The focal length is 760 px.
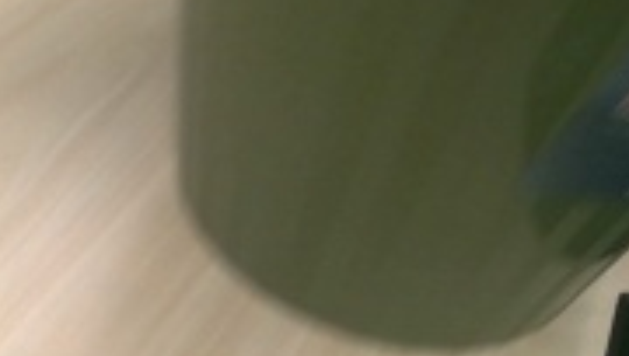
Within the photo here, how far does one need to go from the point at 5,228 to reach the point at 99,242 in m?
0.034

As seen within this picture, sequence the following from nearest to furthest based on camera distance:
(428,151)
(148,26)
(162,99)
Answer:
(428,151) < (162,99) < (148,26)

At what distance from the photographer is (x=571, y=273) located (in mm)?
239

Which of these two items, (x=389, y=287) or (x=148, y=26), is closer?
(x=389, y=287)

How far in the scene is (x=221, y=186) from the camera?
0.797 feet

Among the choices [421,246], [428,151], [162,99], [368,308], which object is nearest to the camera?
[428,151]

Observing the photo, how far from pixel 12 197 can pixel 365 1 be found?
0.157 metres

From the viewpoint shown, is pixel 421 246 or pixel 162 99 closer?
pixel 421 246

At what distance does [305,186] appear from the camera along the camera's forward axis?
217 mm

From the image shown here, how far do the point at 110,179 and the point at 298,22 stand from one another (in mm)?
127

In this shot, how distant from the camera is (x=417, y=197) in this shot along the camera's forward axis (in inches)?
8.04

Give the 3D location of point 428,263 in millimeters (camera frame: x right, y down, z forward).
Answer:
(31, 25, 223)

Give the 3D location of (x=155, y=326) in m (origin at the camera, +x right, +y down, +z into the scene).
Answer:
(-0.052, 0.048, 0.241)

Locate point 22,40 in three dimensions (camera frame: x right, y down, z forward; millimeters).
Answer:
(-131, -63, 332)

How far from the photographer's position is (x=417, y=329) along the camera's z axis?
0.823 feet

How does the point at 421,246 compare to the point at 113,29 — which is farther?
the point at 113,29

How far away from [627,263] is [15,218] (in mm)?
224

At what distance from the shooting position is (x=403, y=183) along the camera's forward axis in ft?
0.662

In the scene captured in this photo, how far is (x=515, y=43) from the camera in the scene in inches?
6.64

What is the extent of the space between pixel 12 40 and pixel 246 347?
185 mm

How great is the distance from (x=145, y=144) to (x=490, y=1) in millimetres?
171

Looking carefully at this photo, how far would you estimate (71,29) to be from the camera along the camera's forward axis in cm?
34.5

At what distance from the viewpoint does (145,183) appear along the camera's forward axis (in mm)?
286
